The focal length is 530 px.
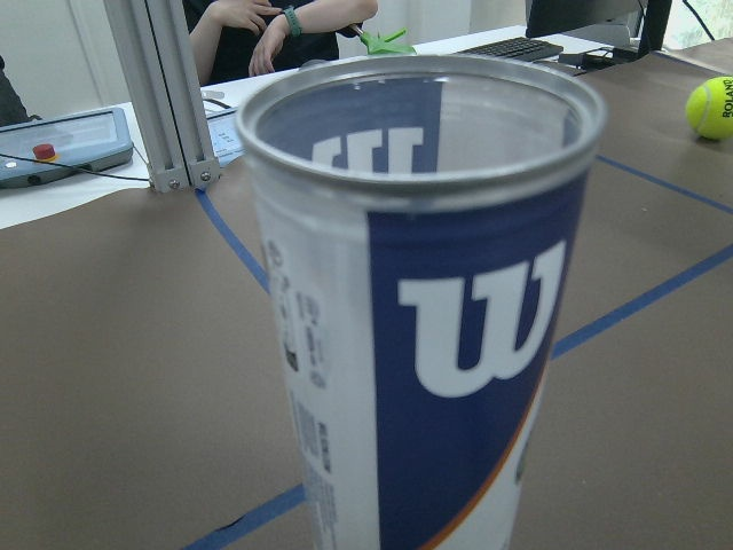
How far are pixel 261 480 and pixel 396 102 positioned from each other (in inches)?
8.41

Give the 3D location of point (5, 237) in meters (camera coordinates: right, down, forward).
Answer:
(-0.335, -0.037, 0.491)

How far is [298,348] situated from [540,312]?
0.05 metres

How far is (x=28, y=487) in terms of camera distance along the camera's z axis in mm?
281

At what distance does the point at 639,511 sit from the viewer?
25.8 cm

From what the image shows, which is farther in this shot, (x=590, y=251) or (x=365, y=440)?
(x=590, y=251)

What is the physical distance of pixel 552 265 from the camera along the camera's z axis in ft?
0.34

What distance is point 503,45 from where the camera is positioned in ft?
4.34

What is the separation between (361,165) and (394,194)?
0.07 meters

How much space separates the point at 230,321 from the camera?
38.4cm

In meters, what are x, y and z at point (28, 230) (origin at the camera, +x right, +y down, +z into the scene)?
(-0.319, -0.044, 0.499)

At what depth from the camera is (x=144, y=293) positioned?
415 mm

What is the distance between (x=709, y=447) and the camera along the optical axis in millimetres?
285

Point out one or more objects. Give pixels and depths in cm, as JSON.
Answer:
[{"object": "holder", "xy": [435, 344], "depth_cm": 10.2}, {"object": "loose ball", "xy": [712, 104], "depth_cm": 58.1}, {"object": "person", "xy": [276, 29], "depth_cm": 131.5}]

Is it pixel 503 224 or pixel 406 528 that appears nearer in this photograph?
pixel 503 224

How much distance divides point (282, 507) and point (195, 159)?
1.267 feet

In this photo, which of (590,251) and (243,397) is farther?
(590,251)

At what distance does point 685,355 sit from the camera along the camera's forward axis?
340mm
